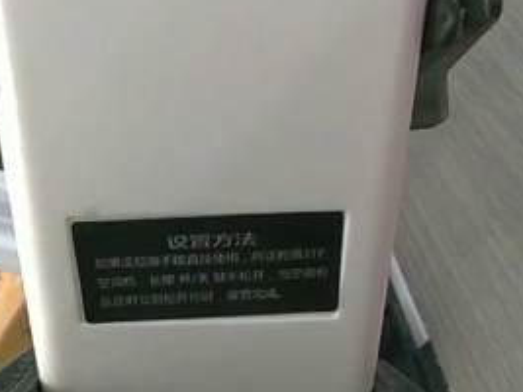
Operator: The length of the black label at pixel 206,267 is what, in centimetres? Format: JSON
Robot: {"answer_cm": 3.5}
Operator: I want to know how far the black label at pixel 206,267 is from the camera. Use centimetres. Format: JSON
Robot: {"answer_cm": 10.2}
